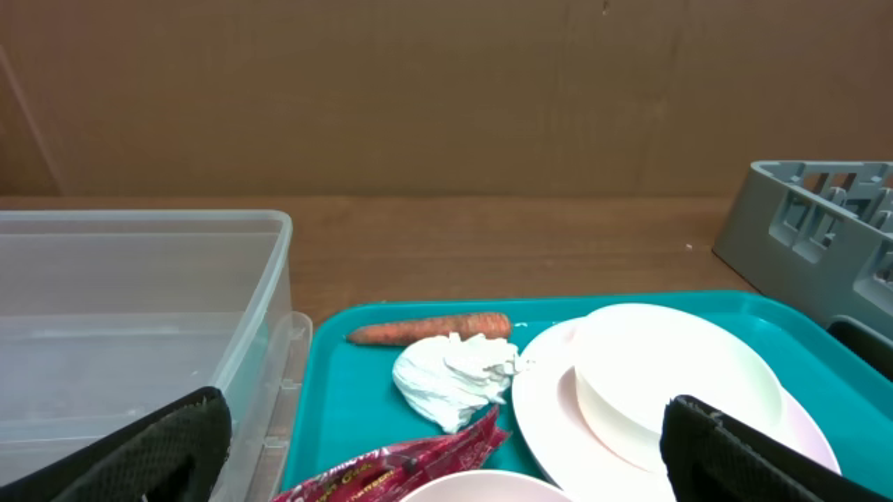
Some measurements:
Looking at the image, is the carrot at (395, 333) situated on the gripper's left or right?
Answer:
left
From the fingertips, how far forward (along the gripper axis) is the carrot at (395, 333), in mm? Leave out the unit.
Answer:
216
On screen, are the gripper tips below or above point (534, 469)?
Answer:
above
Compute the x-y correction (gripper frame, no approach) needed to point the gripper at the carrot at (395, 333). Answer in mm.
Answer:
40 left, 138 down
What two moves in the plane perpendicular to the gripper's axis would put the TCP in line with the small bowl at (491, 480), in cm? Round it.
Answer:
2 right, 12 down
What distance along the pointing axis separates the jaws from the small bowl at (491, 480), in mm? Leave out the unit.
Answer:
73
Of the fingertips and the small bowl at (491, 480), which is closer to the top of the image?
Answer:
the fingertips
